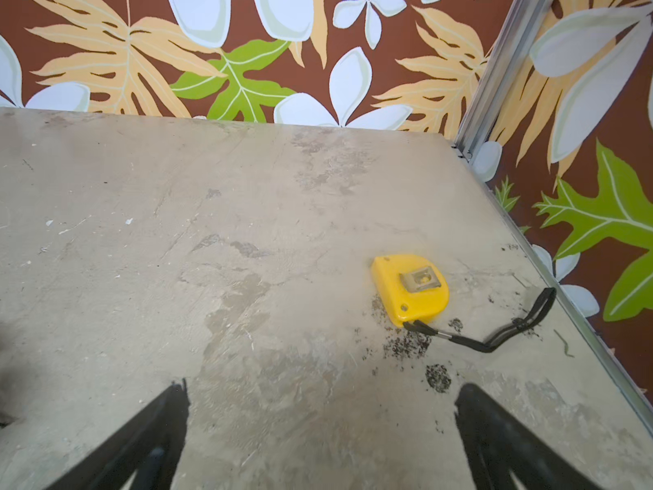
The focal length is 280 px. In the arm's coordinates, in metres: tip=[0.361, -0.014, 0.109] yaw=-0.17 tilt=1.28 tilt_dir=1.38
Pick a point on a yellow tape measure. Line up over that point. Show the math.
Yellow tape measure: at (410, 289)
Spot straight below the gripper: (309, 464)
Offset right in the image ≈ 0.076 m
Offset up in the image ≈ 0.103 m
Image right, in the arm's axes = (cos(yaw), sin(yaw)) = (cos(-0.17), sin(-0.17)) = (0.986, -0.169)
Image up, in the arm's axes = (-sin(yaw), cos(yaw)) = (0.169, 0.986)
Move = offset right × image right + offset up × image up = 0.076 × (0.986, -0.169) + 0.103 × (0.169, 0.986) = (0.092, 0.089) m
Goal = tip + move = (0.361, -0.014) + (0.092, 0.089) = (0.453, 0.075) m
Distance to move = √(0.092² + 0.089²) = 0.128 m
Lined up already (within 0.02 m)? 0.128 ≥ 0.02, so no
